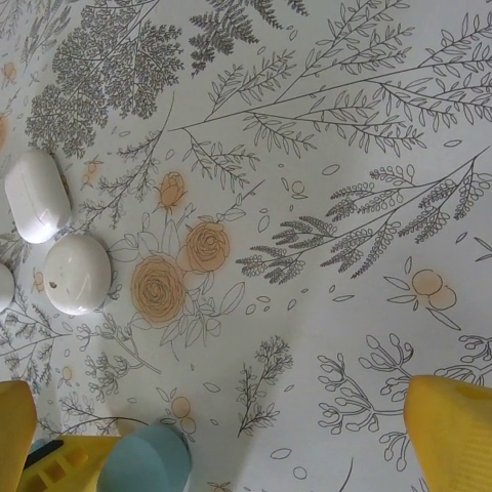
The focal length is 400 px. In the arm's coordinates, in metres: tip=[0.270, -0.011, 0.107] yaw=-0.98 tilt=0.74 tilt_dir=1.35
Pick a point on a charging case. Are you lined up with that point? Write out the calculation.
Charging case: at (35, 192)
Where the gripper would land if it went straight down: (336, 339)
Error right in the image ≈ -0.179 m
Error up in the image ≈ 0.083 m
Image right, in the arm's axes = (cos(yaw), sin(yaw)) = (cos(-0.98), sin(-0.98)) = (0.557, -0.830)
Image up, in the arm's axes = (-sin(yaw), cos(yaw)) = (0.830, 0.557)
Move = error right * image right + error up * image up = -0.179 * (0.557, -0.830) + 0.083 * (0.830, 0.557) = (-0.031, 0.195) m
New position = tip + move = (0.270, -0.011) + (-0.031, 0.195) = (0.239, 0.184) m
Length of the move = sqrt((-0.031)^2 + 0.195^2) = 0.197 m
Lined up (within 0.02 m)? 0.197 >= 0.02, so no
